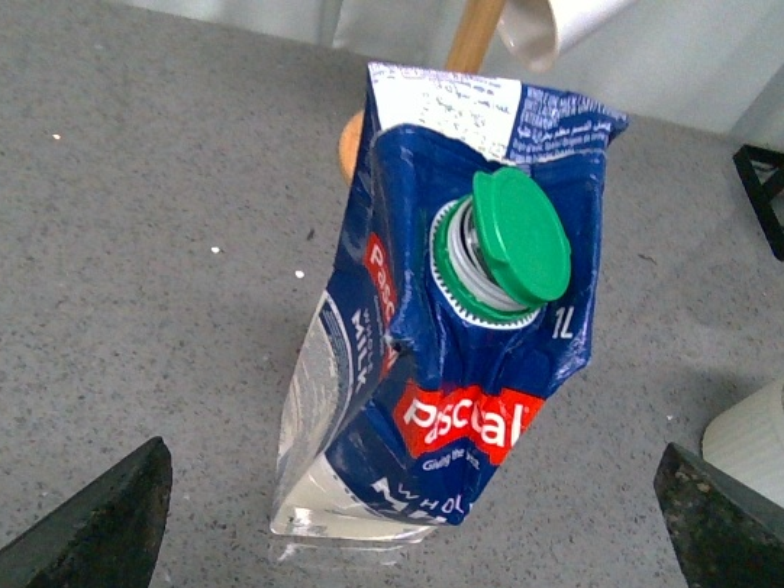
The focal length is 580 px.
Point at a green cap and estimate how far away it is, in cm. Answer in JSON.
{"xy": [523, 242], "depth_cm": 11.9}
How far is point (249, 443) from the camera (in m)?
0.291
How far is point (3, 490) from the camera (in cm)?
25.5
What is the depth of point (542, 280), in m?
0.120
